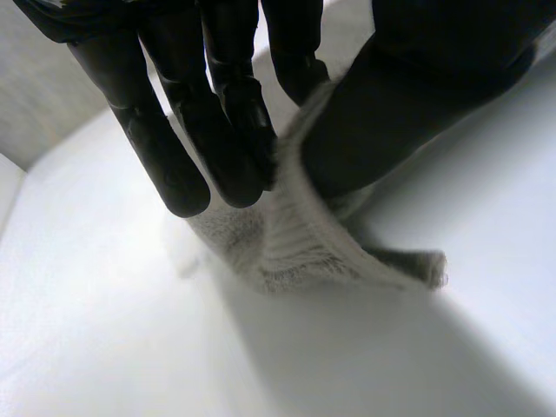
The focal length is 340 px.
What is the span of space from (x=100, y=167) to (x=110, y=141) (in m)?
0.067

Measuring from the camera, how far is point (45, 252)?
0.428 meters

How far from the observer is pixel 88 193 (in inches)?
18.81

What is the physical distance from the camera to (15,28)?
559 millimetres

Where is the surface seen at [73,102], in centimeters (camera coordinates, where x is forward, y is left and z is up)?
(64.4, 39.1, 20.7)

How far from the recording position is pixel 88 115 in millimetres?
663

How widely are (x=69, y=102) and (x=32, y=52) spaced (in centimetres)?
9.4

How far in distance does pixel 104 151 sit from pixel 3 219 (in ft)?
0.612

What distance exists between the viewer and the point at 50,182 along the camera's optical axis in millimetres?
557

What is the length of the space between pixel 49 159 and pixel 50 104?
0.336 feet

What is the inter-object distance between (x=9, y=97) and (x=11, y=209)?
21.3 centimetres

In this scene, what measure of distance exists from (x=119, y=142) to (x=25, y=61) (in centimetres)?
24.1

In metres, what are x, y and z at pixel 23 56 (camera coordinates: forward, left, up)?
(0.581, 0.438, 0.267)

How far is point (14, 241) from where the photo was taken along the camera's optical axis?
18.57 inches

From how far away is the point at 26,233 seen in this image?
1.554ft

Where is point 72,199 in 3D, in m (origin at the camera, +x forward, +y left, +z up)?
(0.487, 0.296, 0.017)

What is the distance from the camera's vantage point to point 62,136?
662 millimetres

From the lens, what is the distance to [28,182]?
59.4 centimetres
